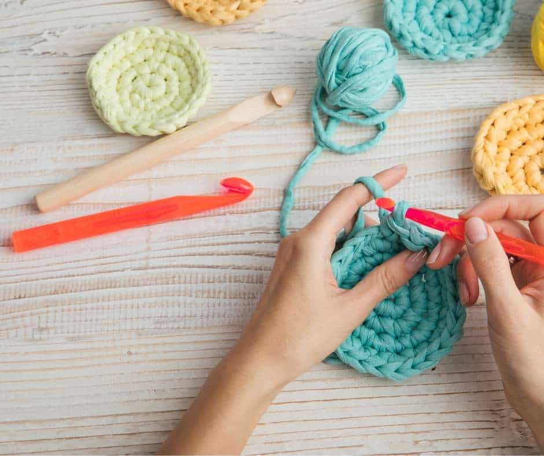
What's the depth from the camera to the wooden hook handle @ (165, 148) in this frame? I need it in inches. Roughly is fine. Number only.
22
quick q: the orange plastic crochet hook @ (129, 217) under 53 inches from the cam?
yep
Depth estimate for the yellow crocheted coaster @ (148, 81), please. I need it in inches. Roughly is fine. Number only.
23
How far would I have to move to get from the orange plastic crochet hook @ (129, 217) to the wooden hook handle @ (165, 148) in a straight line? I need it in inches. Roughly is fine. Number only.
2
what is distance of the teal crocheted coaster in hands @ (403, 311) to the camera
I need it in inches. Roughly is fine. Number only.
21
